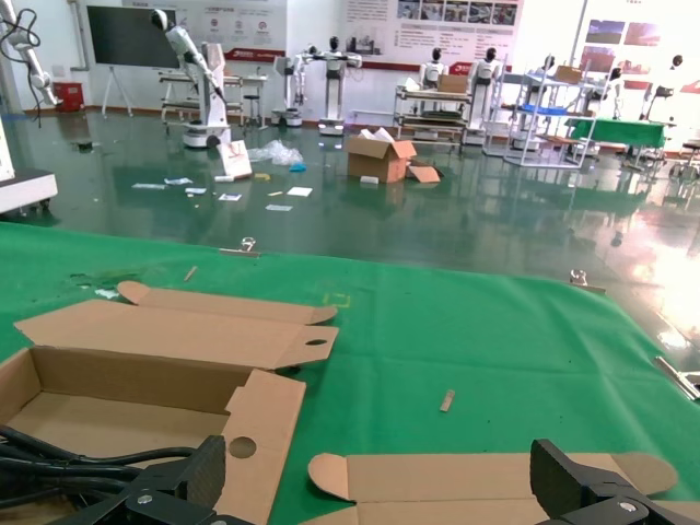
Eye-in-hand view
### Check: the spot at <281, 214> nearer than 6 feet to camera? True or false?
false

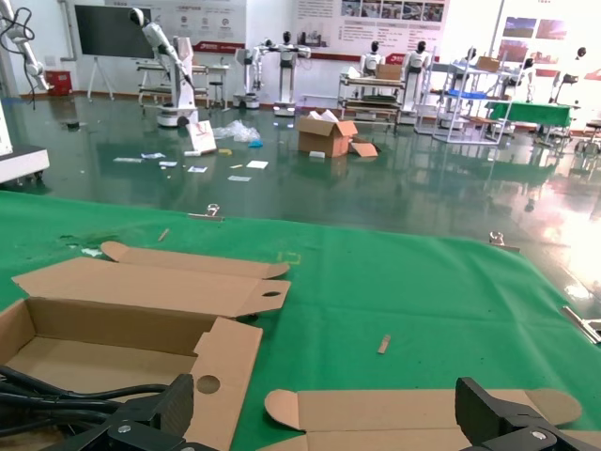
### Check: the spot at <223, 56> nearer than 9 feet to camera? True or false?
false

